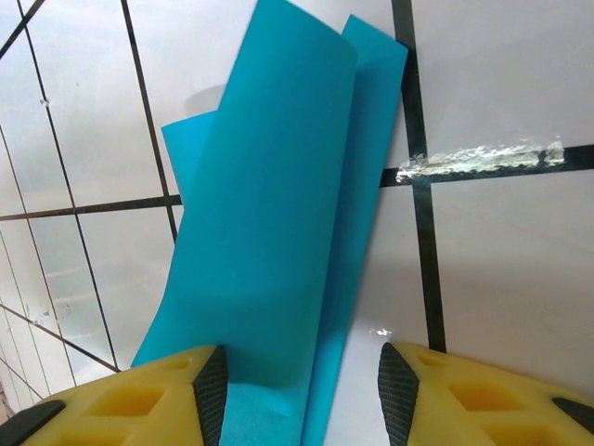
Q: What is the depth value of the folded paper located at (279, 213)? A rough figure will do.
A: 0.08 meters.
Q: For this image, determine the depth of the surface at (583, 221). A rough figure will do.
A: 0.06 meters.
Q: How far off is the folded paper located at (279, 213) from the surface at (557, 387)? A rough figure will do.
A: 0.06 meters.
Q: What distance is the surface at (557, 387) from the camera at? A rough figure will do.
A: 0.06 meters.
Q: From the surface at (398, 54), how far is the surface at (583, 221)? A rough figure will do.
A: 0.04 meters.
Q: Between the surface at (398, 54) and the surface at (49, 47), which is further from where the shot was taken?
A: The surface at (49, 47).
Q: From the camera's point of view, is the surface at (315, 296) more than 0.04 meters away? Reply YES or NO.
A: YES.
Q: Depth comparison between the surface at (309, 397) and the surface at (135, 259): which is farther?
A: The surface at (135, 259).
